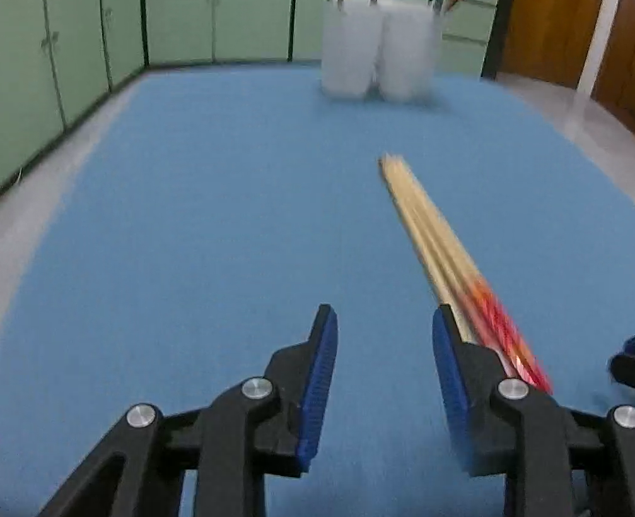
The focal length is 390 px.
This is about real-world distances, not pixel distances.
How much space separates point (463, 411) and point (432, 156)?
318 mm

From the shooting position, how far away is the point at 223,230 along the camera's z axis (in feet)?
0.892

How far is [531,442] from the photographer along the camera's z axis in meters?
0.059

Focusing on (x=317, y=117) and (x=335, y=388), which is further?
(x=317, y=117)

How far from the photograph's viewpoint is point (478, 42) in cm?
178.0

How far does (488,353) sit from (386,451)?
0.098m

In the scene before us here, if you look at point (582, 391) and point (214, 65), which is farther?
point (214, 65)

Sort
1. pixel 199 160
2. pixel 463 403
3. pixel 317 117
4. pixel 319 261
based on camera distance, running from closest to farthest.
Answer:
pixel 463 403 < pixel 319 261 < pixel 199 160 < pixel 317 117

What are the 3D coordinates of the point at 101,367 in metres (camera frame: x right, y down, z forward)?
(-0.124, 0.063, 0.190)

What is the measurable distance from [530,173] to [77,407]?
0.423 metres

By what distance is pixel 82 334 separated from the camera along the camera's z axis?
203 millimetres

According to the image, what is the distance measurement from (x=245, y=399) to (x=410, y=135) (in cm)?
36.3

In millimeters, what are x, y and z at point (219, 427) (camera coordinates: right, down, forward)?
(-21, 34, 72)

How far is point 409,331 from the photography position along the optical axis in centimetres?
21.2

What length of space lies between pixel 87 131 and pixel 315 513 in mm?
1849

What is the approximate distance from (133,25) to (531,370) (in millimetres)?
2427

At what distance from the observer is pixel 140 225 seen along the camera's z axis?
274 mm

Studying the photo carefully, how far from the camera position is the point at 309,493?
150 millimetres

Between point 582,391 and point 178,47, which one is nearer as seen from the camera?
point 582,391

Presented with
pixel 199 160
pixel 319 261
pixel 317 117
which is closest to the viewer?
pixel 319 261

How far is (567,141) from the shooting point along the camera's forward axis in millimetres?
413

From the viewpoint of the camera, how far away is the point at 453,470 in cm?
15.4

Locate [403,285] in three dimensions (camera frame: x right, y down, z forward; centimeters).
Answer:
(5.4, 1.7, 23.8)
